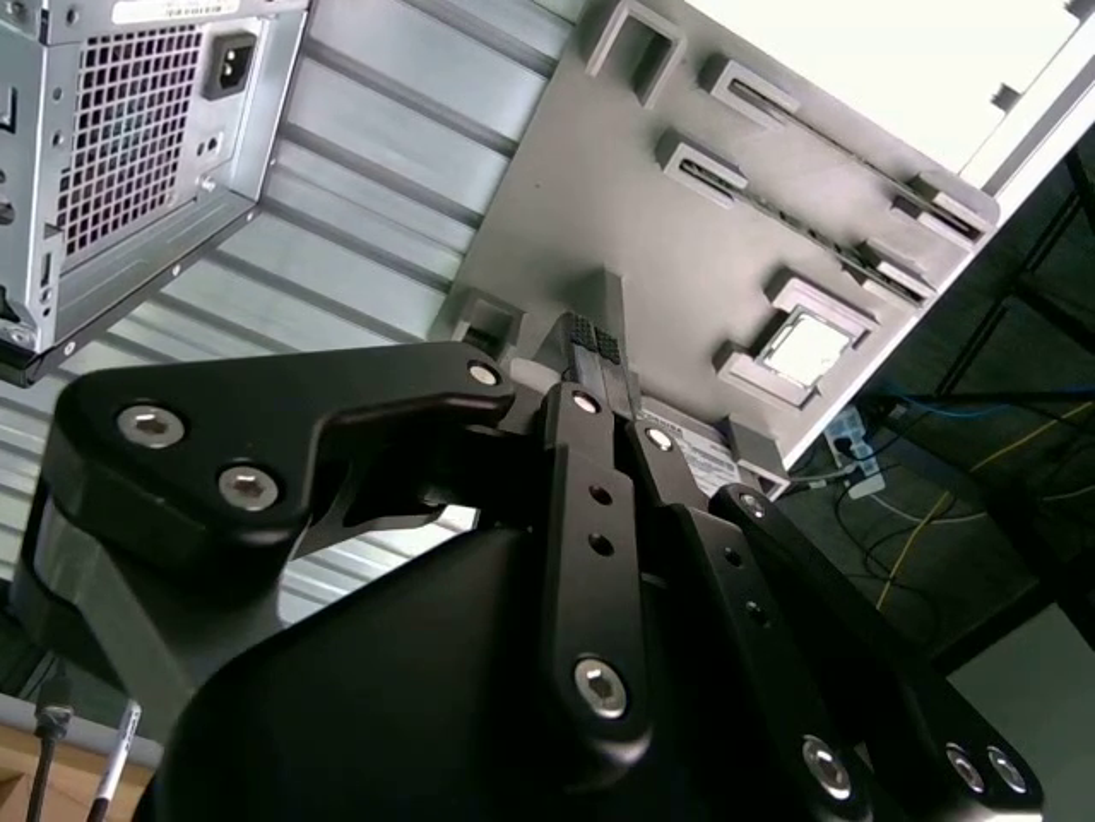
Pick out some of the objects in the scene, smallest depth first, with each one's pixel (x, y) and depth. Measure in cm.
silver metal computer case: [136, 136], 22.9 cm
white power strip: [847, 423], 135.4 cm

